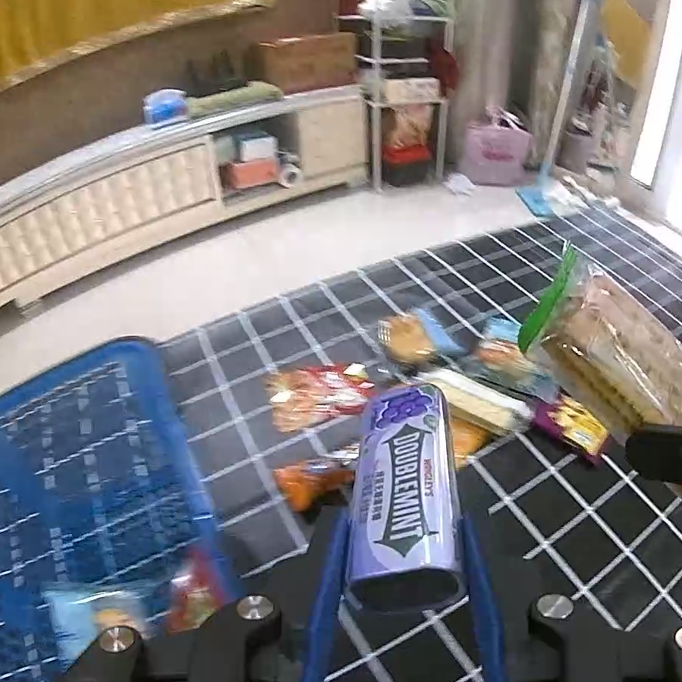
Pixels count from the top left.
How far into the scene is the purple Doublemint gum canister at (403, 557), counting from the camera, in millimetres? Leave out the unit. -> 94
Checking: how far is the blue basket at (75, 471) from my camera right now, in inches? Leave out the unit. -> 12.3
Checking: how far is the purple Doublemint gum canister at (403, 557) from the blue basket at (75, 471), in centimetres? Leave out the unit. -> 34.8
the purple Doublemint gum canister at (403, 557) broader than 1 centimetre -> Yes
